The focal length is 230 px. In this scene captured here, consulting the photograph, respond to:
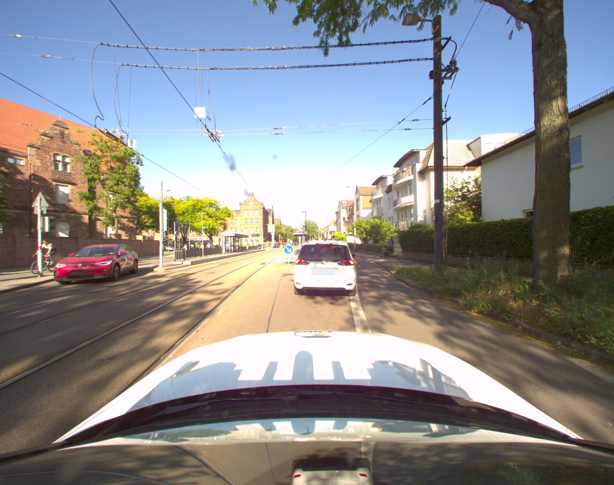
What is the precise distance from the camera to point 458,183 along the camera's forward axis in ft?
76.3

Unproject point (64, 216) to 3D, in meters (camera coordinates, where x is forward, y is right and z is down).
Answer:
(31.13, -31.68, -3.40)

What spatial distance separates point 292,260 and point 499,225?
12485 mm

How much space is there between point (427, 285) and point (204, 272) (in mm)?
11135

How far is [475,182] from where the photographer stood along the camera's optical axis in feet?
61.9

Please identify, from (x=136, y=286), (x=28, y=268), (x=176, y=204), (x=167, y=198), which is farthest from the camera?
(x=167, y=198)

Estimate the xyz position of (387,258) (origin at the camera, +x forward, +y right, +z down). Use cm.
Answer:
(2054, 707, 142)

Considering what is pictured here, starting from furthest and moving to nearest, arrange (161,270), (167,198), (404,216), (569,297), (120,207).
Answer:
(167,198) → (120,207) → (404,216) → (161,270) → (569,297)

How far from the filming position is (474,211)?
1763cm

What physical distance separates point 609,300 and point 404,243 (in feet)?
48.7

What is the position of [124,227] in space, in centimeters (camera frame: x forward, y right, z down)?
(3749, -2888, -229)

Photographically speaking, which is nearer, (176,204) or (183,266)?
(183,266)

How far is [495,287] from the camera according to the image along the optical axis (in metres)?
5.30

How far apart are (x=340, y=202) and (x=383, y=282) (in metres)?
61.0

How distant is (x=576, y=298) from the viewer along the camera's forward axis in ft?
13.2

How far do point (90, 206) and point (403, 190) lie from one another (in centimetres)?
3901

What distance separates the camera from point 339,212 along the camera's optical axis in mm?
69829

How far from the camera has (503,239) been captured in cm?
929

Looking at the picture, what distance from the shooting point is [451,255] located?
12754 millimetres

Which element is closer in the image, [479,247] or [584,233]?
[584,233]

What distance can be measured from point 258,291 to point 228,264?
11.9m

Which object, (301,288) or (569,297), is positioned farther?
(301,288)

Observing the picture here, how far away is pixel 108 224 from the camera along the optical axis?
110 ft
